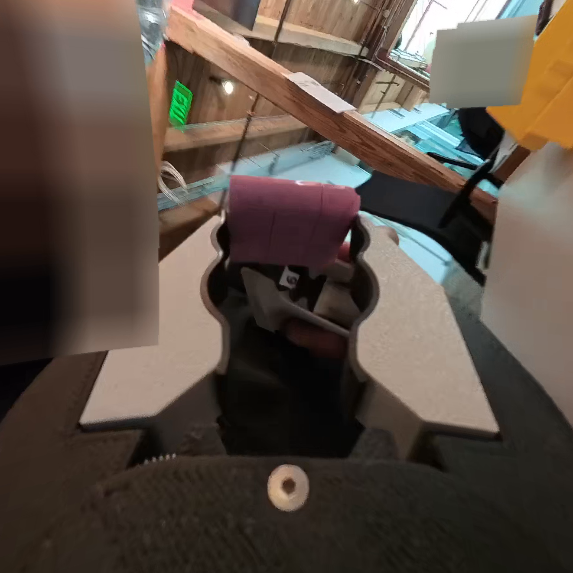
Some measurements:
[request] quick q: the spot at x=509, y=369 farther from cam than the spot at x=188, y=257?
[reply] No
[request] Please determine how far apart the spot at x=188, y=257 and the spot at x=540, y=92 are.
[reply] About 43.8 cm
[request] So how far away from us is the spot at x=229, y=383 in this picture?
[reply] About 25.4 cm
[request] How far away does the spot at x=540, y=92 sit from the point where this was shot?
[reply] About 34.9 cm
[request] distance camera the spot at x=471, y=379
[reply] About 7.2 cm
[request] camera distance: the spot at x=199, y=24 less than the spot at x=277, y=50?
[reply] Yes
[request] Between the spot at x=199, y=24 and the spot at x=471, y=379, how far is it?
[reply] About 266.3 cm
[request] How far from the spot at x=229, y=383 is the spot at x=509, y=369?
[reply] About 20.6 cm
